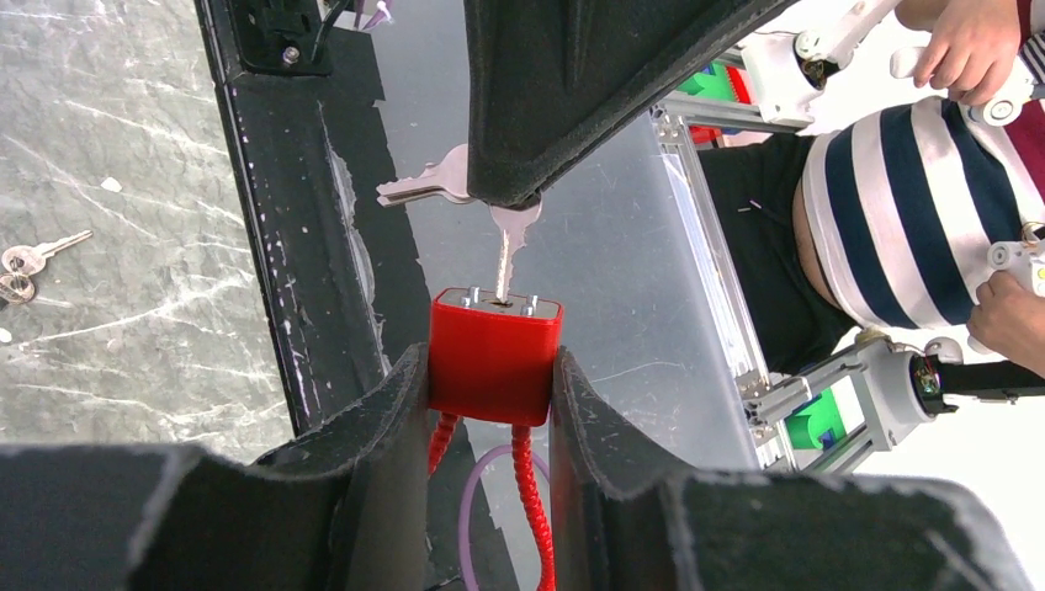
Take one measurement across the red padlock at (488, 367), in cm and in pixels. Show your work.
True size ≈ 3.1 cm
Edges: (480, 418), (499, 302)
Size in the image = sqrt((499 - 480)^2 + (418 - 302)^2) = 118 px
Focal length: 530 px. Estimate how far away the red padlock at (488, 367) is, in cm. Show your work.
Distance = focal length * true size / size in the image = 530 * 3.1 / 118 = 13.9 cm
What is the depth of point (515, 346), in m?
0.131
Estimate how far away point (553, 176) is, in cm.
12.9
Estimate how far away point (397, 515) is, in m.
0.079
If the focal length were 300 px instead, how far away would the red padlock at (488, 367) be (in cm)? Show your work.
Distance = focal length * true size / size in the image = 300 * 3.1 / 118 = 7.9 cm
